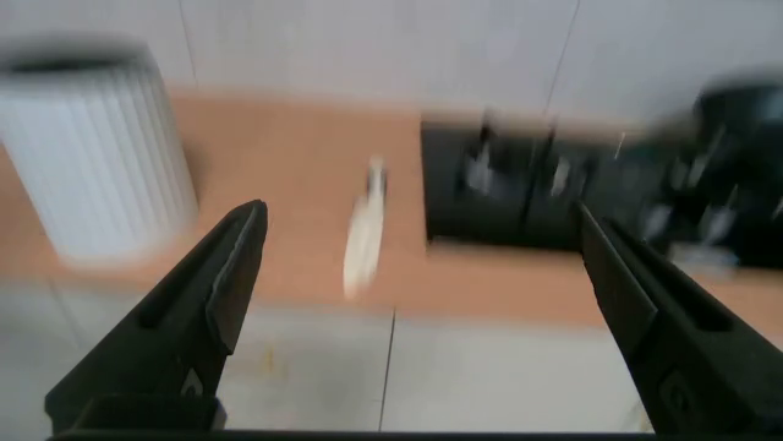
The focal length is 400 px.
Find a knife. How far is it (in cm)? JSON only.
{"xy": [365, 233], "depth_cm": 49.3}
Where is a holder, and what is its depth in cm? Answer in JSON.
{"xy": [99, 146], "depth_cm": 36.3}
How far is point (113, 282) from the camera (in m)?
0.420
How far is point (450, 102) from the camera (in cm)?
88.9
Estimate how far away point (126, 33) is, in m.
0.834
